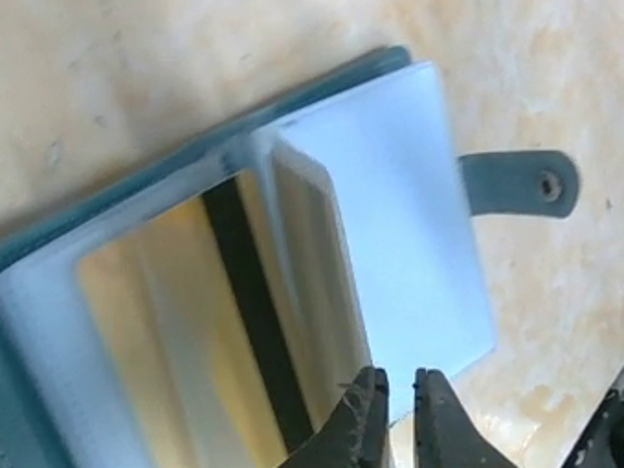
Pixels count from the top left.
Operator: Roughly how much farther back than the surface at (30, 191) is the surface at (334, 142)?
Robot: 4.6 cm
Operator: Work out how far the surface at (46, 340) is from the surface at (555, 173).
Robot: 15.6 cm
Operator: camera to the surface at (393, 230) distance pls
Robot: 22.4 cm
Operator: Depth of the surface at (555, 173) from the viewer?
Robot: 24.2 cm
